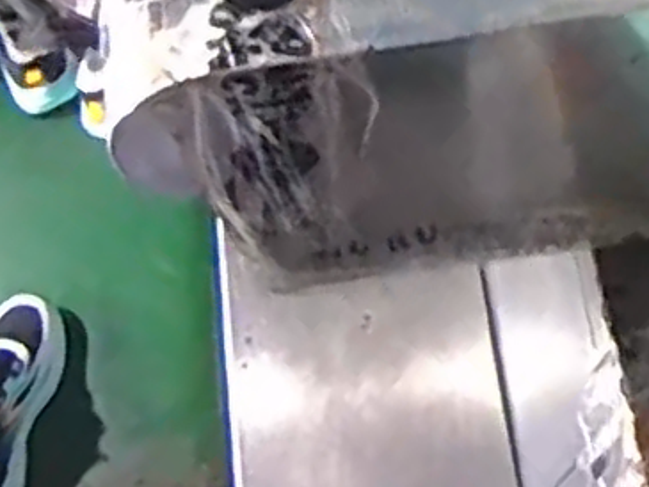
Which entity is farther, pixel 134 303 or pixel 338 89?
pixel 134 303

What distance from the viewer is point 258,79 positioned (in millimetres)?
325

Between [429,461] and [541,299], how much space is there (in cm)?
17.1

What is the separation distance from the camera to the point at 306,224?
1.413 ft

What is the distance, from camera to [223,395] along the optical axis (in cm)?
92.5

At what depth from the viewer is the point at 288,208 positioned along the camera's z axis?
0.418m

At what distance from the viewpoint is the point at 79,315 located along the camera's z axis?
98.6 centimetres

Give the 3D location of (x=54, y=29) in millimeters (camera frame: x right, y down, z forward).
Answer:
(-108, -86, 413)

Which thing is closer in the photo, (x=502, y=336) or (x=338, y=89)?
(x=338, y=89)

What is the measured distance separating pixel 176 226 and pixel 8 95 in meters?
0.249

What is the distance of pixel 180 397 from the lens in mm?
935

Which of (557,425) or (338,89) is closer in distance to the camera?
(338,89)

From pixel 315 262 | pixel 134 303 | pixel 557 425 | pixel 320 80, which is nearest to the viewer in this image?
pixel 320 80

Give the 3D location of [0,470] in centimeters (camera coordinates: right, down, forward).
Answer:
(-27.3, 19.1, 89.0)

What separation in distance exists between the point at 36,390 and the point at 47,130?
0.274 meters

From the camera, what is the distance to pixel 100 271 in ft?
3.253

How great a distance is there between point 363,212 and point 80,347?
611 millimetres

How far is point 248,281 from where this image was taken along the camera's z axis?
95.7 centimetres

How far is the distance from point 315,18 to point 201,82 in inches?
1.63

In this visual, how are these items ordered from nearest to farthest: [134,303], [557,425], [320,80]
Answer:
[320,80]
[557,425]
[134,303]

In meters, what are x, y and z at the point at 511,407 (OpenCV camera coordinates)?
(0.161, 0.142, 0.887)

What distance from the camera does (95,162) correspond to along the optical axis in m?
1.026

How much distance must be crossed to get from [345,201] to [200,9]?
0.121 m
